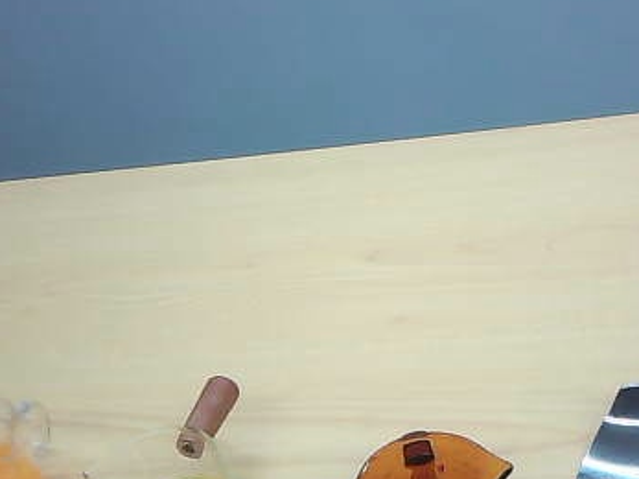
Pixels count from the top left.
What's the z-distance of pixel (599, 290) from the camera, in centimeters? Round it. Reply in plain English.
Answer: From where the picture was taken, pixel (599, 290) is about 51 centimeters away.
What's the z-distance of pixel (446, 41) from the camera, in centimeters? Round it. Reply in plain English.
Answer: From where the picture was taken, pixel (446, 41) is about 172 centimeters away.
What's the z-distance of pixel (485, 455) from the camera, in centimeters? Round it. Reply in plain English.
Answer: From where the picture was taken, pixel (485, 455) is about 34 centimeters away.
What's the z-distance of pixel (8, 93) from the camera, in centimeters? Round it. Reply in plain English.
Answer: From where the picture was taken, pixel (8, 93) is about 190 centimeters away.
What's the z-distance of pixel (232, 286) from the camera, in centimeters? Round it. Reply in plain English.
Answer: From where the picture was taken, pixel (232, 286) is about 61 centimeters away.
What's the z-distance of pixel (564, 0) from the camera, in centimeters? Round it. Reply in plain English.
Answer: From where the picture was taken, pixel (564, 0) is about 166 centimeters away.
